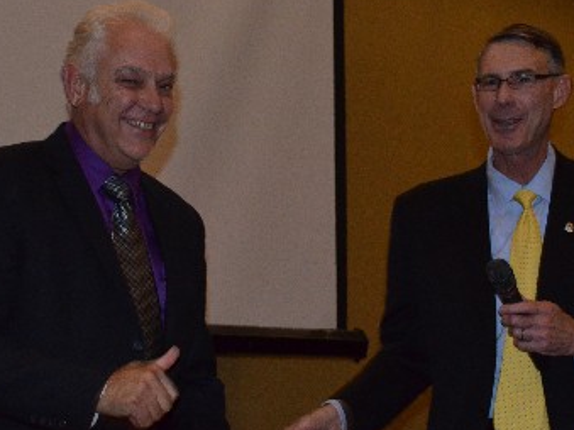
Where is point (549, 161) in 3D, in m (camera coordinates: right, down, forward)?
(0.61, -0.12, 3.05)

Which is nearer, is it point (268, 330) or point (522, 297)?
point (522, 297)

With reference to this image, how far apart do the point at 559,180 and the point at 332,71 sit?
2134mm

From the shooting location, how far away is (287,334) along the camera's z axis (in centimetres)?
477

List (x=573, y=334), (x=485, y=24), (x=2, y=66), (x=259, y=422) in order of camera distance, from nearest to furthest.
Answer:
(x=573, y=334) → (x=2, y=66) → (x=259, y=422) → (x=485, y=24)

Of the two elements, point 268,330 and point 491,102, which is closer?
point 491,102

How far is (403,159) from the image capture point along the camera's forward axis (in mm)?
5957

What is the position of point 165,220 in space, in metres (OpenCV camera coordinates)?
(-0.29, 0.01, 3.16)

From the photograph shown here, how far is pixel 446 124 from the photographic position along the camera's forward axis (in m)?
6.12

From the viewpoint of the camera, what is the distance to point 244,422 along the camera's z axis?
526cm

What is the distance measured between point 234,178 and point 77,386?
2326mm

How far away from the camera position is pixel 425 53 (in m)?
6.07

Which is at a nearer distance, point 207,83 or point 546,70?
point 546,70

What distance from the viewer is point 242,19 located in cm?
481

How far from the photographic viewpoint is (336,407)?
9.72 ft

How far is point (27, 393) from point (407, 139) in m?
3.70

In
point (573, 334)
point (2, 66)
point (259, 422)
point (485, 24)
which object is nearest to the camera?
point (573, 334)

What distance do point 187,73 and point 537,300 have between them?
86.1 inches

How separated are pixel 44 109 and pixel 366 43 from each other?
2.01 metres

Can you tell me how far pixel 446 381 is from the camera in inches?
114

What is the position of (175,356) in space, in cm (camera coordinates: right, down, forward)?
(-21, 26, 246)

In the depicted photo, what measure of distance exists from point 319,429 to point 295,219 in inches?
79.6

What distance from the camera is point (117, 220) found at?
2977 millimetres
